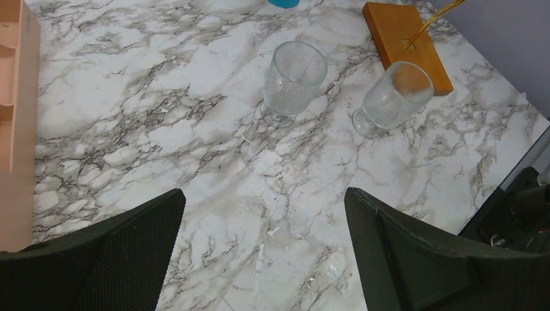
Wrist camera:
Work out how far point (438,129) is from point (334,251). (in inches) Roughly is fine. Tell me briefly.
Close to 12 inches.
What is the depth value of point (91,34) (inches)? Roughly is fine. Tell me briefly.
Around 16 inches.
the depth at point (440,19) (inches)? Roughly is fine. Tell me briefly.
Maybe 25 inches.
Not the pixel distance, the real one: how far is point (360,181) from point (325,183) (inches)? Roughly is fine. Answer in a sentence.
I'd say 2 inches.
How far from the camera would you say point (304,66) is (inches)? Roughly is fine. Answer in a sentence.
That's 14 inches.
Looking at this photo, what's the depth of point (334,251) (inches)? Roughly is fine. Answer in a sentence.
It's roughly 15 inches from the lens.
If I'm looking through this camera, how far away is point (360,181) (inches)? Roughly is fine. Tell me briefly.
About 17 inches from the camera.
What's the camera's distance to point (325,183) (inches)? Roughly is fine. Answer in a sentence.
It's roughly 16 inches from the lens.
